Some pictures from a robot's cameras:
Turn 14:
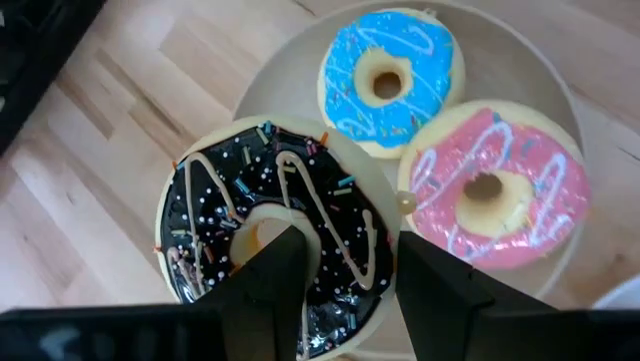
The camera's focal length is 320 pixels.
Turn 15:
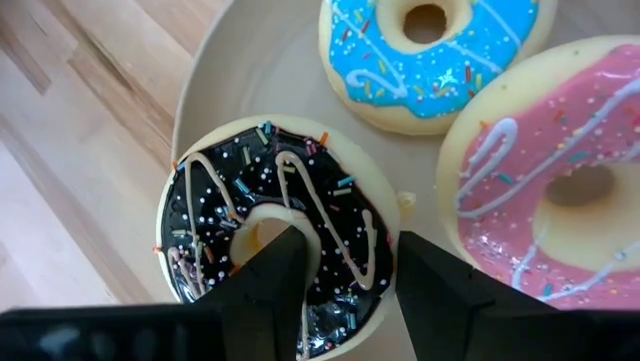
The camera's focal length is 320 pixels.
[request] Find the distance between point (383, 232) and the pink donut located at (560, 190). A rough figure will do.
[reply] Between point (383, 232) and the pink donut located at (560, 190), the distance is 6 cm.
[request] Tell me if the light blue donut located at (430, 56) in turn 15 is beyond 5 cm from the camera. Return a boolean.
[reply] True
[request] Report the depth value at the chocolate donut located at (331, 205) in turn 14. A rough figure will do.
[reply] The chocolate donut located at (331, 205) in turn 14 has a depth from the camera of 9 cm.
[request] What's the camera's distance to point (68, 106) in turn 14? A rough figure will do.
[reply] The z-distance from the camera to point (68, 106) in turn 14 is 29 cm.
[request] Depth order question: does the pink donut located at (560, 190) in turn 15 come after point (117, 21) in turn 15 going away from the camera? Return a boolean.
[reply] False
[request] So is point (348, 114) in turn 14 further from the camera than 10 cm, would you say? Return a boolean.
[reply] True
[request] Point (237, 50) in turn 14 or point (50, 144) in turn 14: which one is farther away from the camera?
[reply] Between point (237, 50) in turn 14 and point (50, 144) in turn 14, the one lying at greater depth is point (50, 144) in turn 14.
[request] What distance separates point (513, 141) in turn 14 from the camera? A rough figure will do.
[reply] Measured from the camera, point (513, 141) in turn 14 is 14 cm away.
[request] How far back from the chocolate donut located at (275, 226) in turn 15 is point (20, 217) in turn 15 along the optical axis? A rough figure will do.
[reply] The range offset of point (20, 217) in turn 15 beyond the chocolate donut located at (275, 226) in turn 15 is 10 cm.
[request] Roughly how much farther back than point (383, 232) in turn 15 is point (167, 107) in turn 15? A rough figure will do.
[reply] The distance from the camera to point (167, 107) in turn 15 exceeds that to point (383, 232) in turn 15 by 9 cm.
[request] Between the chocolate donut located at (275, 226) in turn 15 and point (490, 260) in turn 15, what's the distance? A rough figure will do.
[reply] The direct distance between the chocolate donut located at (275, 226) in turn 15 and point (490, 260) in turn 15 works out to 7 cm.
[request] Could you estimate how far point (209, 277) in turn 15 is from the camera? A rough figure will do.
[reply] Looking through the camera, point (209, 277) in turn 15 is about 11 cm away.
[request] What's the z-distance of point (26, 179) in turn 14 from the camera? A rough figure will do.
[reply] Along the camera's viewing axis, point (26, 179) in turn 14 is 30 cm out.
